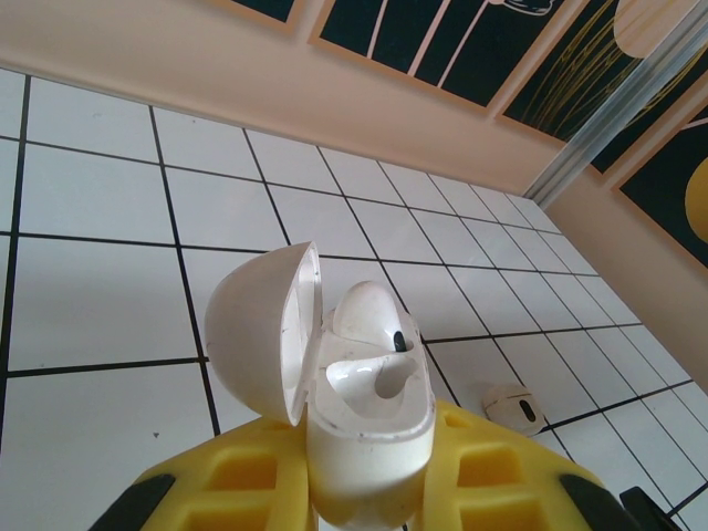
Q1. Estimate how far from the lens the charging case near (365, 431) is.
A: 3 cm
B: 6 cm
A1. B

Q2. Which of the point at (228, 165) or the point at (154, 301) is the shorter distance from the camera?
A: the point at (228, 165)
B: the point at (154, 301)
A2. B

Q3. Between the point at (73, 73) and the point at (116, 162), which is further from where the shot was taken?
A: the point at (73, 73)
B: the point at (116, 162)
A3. A

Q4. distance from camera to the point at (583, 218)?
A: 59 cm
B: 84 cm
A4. B

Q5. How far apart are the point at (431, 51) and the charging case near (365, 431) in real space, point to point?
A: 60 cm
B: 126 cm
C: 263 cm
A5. A

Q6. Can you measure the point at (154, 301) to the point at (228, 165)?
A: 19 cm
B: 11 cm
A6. A

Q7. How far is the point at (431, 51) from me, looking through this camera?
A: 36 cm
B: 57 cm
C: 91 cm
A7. B

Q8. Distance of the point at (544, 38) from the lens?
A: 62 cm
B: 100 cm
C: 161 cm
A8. A

